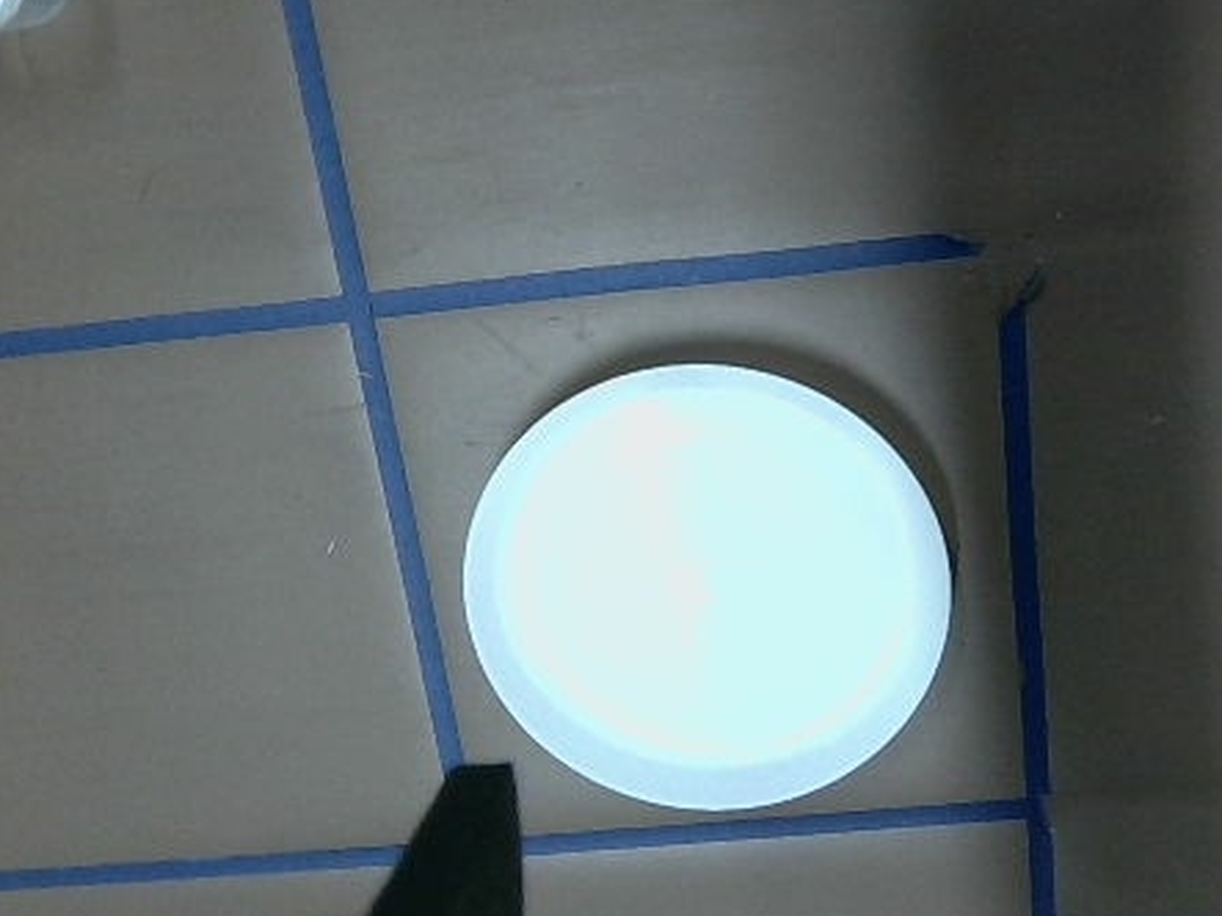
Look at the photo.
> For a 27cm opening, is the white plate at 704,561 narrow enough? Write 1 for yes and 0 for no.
1
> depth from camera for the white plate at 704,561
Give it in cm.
~48.7cm
